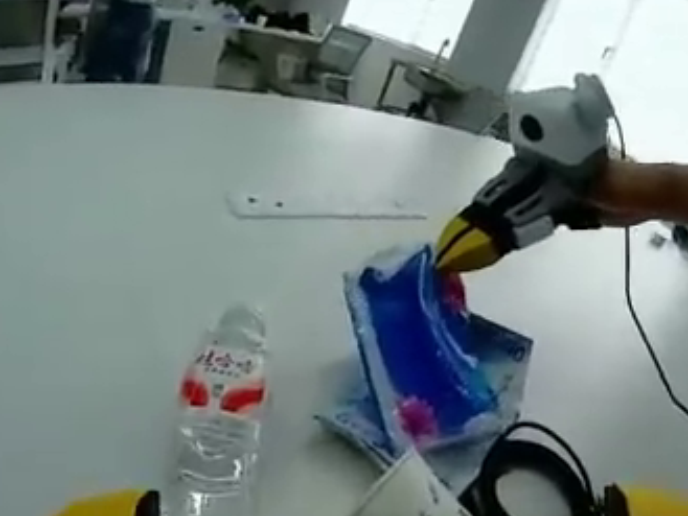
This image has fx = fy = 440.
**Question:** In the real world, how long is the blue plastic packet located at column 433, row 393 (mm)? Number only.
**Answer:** 140

